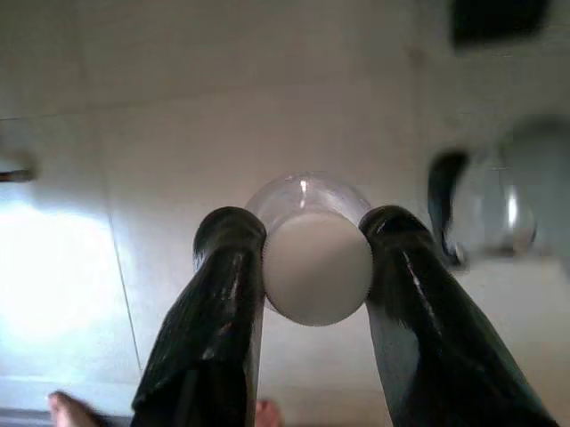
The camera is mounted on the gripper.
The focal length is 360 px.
1. Calculate the distance from the spot at pixel x=284, y=414 to the white bottle cap at x=317, y=269. Use m.
0.745 m
2. What distance separates the spot at pixel x=357, y=306 from the spot at pixel x=176, y=213? Use m.
0.624 m
3. What distance is the white bottle cap at x=317, y=269 from the camera at? Use m.
0.084 m
